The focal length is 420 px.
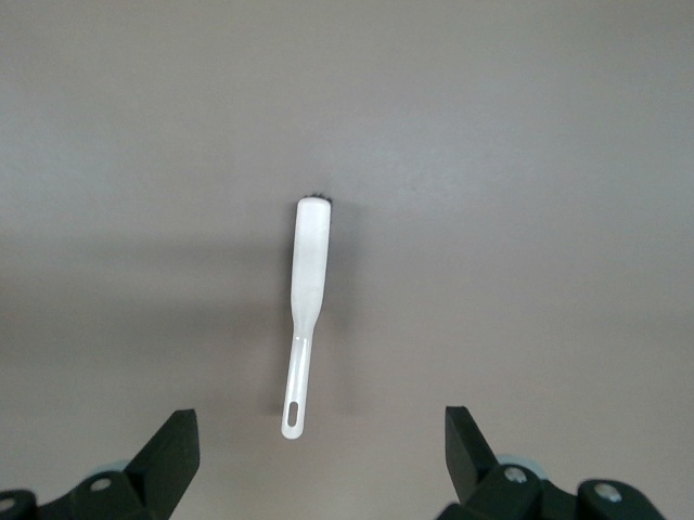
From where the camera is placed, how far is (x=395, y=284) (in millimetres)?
563

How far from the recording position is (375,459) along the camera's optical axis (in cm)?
59.3

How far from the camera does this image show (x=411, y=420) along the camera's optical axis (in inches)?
23.08

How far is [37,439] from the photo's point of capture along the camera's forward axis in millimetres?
580

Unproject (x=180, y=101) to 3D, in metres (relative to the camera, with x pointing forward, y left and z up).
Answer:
(0.524, 0.213, 0.202)

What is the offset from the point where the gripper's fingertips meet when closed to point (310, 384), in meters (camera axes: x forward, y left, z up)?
(0.415, 0.043, -0.109)

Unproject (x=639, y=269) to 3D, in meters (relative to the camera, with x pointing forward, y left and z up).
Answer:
(0.562, -0.391, -0.010)

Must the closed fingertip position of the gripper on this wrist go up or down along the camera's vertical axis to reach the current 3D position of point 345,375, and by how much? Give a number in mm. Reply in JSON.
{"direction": "down", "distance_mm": 97}

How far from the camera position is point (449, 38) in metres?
0.517

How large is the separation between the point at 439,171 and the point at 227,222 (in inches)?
11.18

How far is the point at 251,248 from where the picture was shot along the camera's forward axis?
1.816 ft

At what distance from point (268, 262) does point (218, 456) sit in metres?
0.288

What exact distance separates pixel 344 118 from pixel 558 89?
275 mm

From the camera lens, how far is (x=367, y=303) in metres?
0.566

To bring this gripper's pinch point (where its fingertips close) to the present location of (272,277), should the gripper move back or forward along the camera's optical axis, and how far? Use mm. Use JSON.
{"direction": "forward", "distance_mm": 396}

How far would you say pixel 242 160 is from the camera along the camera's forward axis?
53.7 cm

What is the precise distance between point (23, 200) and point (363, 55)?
475 millimetres

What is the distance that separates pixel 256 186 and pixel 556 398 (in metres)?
0.504

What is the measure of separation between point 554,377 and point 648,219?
24.7 centimetres

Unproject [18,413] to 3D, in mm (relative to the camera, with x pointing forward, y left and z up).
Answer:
(575, 458, -210)

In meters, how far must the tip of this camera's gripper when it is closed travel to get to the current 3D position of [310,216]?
0.346

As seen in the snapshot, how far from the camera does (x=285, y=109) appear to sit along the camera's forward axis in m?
0.528
